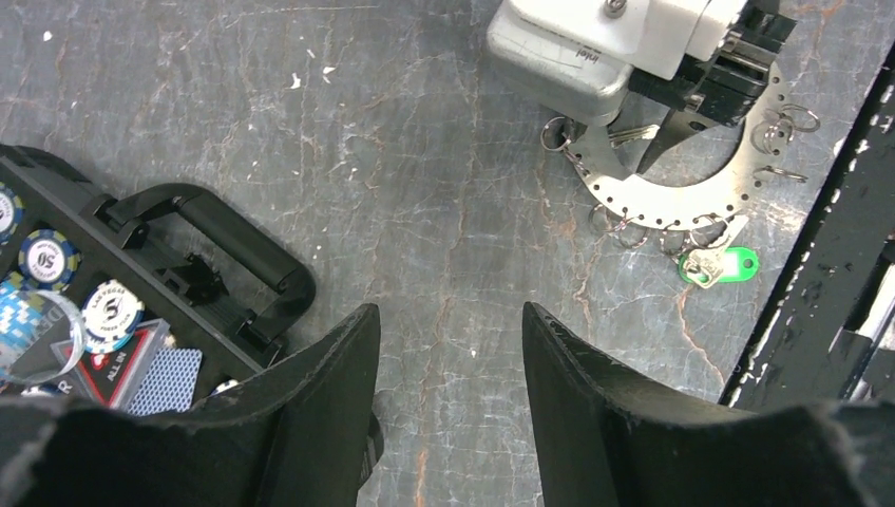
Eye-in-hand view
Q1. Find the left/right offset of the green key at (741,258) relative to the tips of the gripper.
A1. Right 18.6cm

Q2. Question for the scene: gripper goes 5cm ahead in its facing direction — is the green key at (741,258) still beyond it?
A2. Yes

